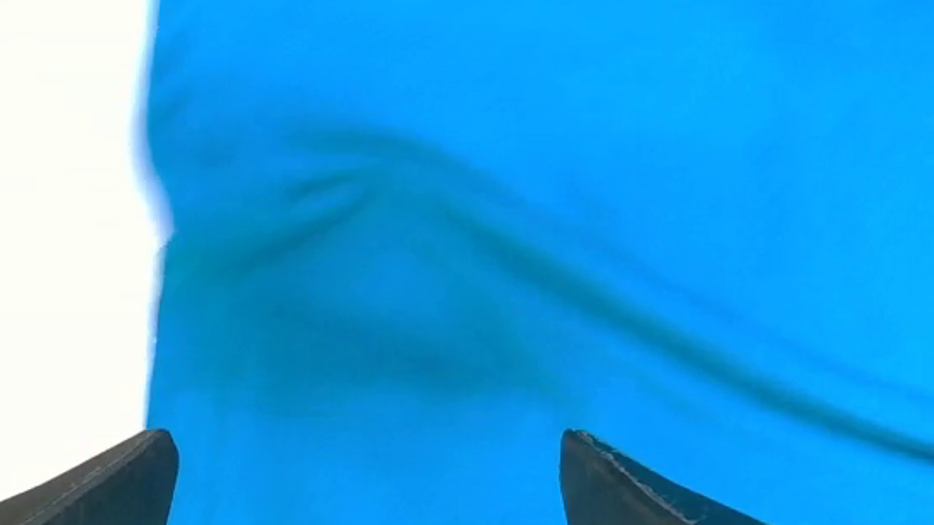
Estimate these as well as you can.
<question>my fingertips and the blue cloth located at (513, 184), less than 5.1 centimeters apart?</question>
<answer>No</answer>
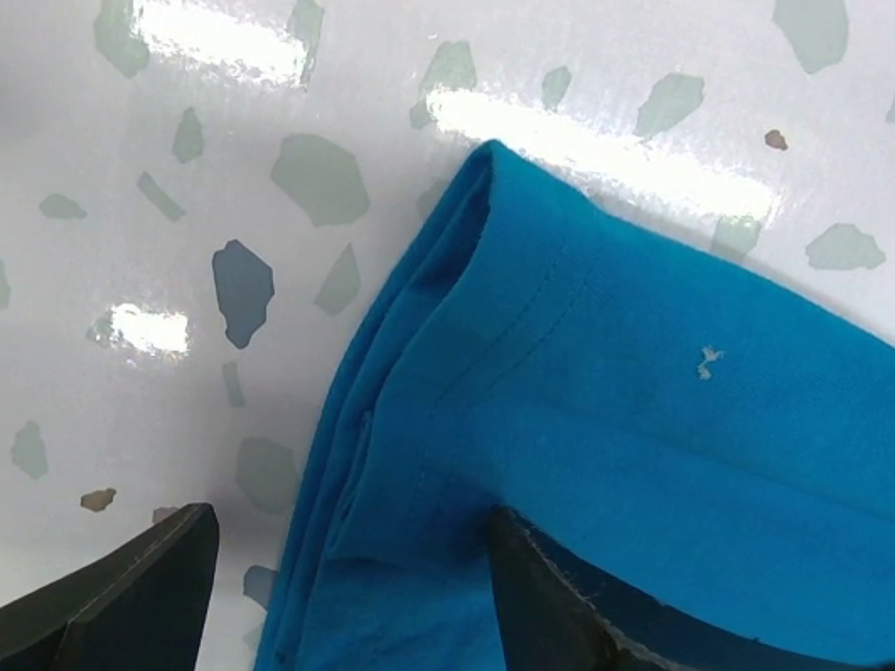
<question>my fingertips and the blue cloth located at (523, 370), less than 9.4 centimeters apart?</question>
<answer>Yes</answer>
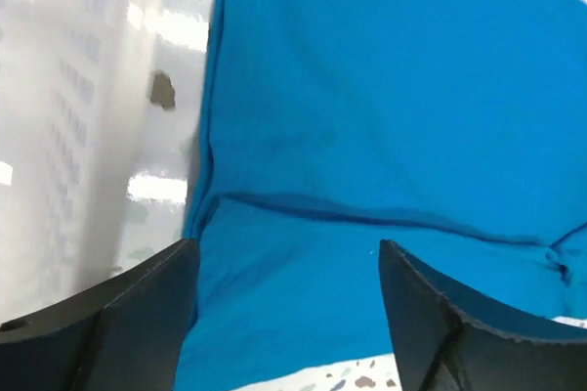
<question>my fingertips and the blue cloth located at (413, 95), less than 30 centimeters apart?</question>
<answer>Yes</answer>
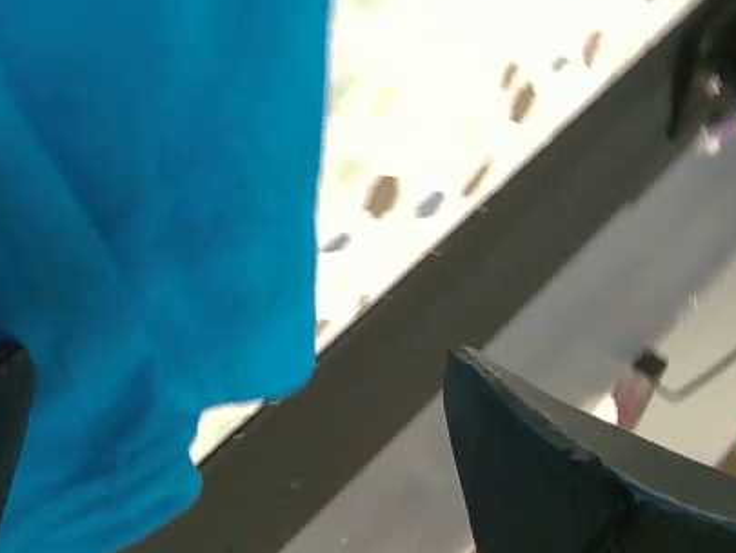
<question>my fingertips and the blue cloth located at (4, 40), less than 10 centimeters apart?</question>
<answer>Yes</answer>
